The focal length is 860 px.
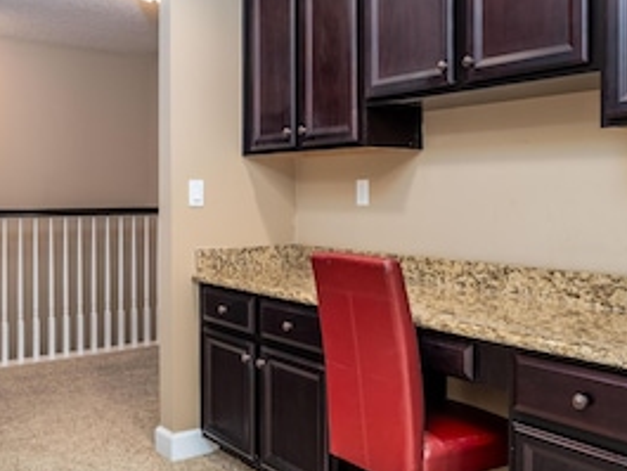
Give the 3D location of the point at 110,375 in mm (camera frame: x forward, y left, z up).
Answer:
(5557, 1339, -922)

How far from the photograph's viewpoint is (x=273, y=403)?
333 centimetres

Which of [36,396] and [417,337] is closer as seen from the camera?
[417,337]

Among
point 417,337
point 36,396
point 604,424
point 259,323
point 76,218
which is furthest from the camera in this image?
point 76,218

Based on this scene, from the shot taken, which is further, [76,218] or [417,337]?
[76,218]

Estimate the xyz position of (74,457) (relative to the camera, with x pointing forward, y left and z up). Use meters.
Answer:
(3.81, 1.09, -1.01)

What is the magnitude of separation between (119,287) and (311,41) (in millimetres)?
3703

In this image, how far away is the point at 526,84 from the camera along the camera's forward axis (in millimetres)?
2653

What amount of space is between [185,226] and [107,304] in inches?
114

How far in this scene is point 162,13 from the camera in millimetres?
3888

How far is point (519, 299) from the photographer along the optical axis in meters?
2.92

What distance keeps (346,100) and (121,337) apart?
383 centimetres

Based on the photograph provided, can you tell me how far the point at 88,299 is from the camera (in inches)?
270

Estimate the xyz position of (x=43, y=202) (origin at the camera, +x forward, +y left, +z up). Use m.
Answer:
(7.22, 2.26, 0.26)

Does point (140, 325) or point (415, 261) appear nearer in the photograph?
point (415, 261)

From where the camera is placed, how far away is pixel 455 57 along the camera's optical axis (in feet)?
9.24

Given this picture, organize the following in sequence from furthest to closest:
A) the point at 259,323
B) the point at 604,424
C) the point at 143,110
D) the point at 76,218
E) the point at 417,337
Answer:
the point at 143,110, the point at 76,218, the point at 259,323, the point at 417,337, the point at 604,424

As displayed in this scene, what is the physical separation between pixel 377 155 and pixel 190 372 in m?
1.28

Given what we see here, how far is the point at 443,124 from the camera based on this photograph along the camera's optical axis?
3381mm

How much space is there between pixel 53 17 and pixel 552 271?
4559 mm

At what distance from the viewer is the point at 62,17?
6208 mm

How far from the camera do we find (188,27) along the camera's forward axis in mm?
3861

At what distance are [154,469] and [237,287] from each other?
35.3 inches
